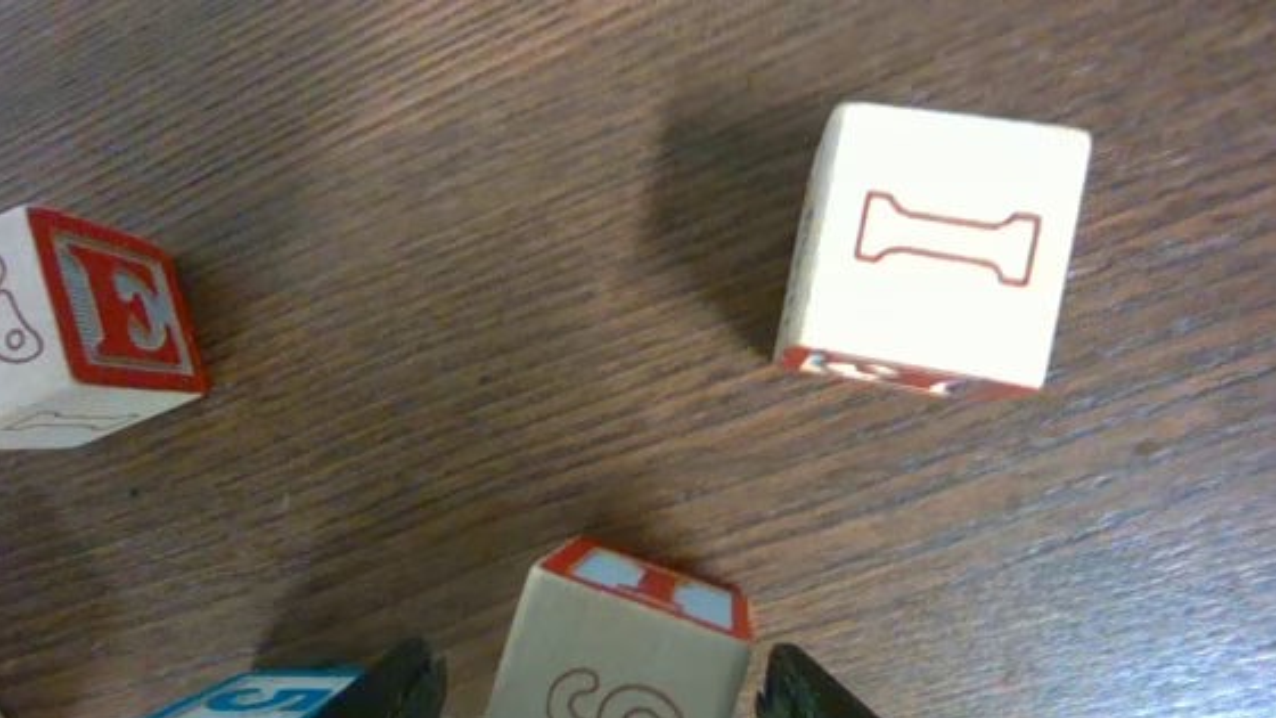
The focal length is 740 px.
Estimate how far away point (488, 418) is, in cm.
13.0
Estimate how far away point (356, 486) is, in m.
0.13
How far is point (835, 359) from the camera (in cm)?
9.8
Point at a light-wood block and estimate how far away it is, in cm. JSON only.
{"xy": [33, 311], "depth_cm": 11.0}
